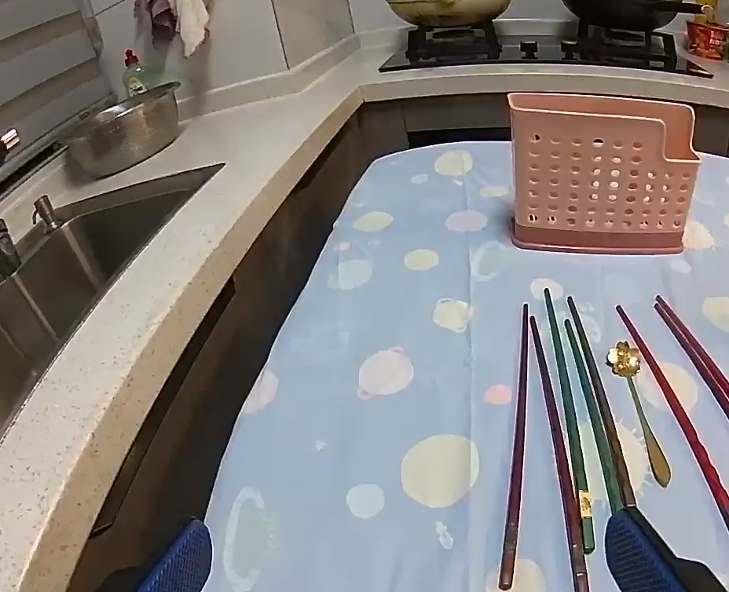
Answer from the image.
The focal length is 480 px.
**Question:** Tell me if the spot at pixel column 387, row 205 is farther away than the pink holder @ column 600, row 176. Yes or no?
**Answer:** Yes

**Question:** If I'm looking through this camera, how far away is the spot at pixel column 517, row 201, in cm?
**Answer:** 44.3 cm

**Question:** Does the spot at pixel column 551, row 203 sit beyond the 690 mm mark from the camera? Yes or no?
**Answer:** No

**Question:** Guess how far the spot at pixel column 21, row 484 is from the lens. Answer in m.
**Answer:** 0.262 m

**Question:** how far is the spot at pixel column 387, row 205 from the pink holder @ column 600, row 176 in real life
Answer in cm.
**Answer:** 25.9 cm

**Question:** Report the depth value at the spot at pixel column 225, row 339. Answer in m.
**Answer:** 0.479 m

